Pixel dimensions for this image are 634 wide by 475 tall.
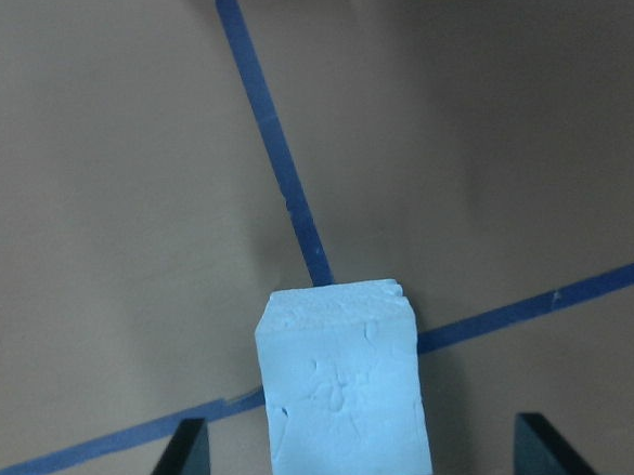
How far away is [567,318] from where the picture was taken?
0.23 meters

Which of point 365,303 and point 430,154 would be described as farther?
point 430,154

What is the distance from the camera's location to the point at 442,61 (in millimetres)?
223

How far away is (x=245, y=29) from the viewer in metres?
0.22

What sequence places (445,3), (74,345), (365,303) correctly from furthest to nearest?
(74,345) → (445,3) → (365,303)

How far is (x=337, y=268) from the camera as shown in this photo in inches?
9.21

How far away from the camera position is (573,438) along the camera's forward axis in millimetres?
241

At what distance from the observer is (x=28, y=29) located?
0.23 m

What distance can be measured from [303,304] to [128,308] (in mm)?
90

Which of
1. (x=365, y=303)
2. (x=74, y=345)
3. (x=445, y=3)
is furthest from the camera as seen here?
(x=74, y=345)

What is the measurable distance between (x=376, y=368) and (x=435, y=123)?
0.11 metres

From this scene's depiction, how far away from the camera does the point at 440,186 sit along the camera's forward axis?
0.23 metres

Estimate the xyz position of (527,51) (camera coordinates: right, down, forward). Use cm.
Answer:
(9.2, -8.2, 22.2)

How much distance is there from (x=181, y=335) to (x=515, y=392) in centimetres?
16.2

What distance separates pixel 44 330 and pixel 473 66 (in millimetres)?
234

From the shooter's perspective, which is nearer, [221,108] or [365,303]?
[365,303]

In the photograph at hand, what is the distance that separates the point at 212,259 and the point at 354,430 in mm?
103

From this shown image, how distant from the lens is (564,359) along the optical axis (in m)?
0.24

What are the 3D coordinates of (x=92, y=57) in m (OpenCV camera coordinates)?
(-0.100, -0.080, 0.226)

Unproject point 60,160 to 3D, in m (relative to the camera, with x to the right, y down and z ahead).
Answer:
(-0.118, -0.035, 0.231)

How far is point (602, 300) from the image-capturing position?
0.765ft

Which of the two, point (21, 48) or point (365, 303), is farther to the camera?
point (21, 48)

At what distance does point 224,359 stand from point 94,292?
2.73 inches
